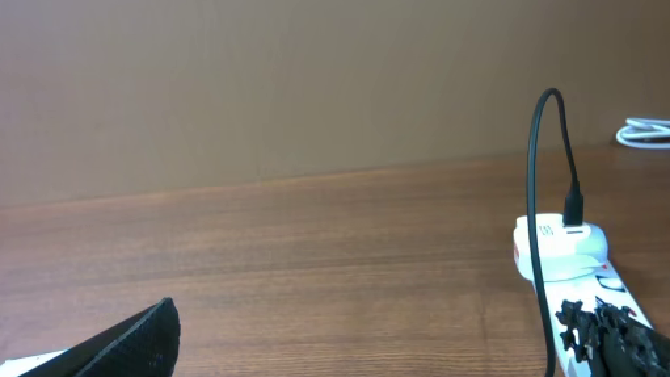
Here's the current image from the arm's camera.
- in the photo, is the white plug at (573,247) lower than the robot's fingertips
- No.
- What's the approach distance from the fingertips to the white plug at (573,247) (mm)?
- Close to 201 mm.
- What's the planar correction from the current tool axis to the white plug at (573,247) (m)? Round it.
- Move the gripper 0.14 m to the right and 0.12 m down.
